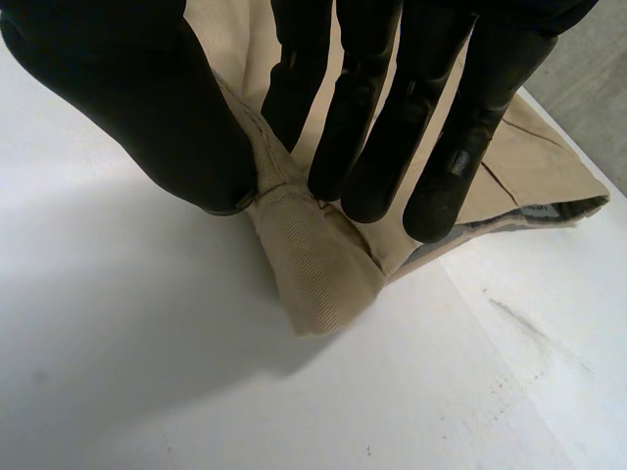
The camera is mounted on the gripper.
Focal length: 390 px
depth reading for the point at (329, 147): 14.0 centimeters
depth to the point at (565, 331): 23.8 centimeters
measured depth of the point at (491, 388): 17.4 centimeters
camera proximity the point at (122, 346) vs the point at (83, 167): the point at (122, 346)
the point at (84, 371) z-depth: 10.1 centimeters
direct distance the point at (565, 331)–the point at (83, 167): 27.3 centimeters
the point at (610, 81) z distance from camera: 57.0 centimeters
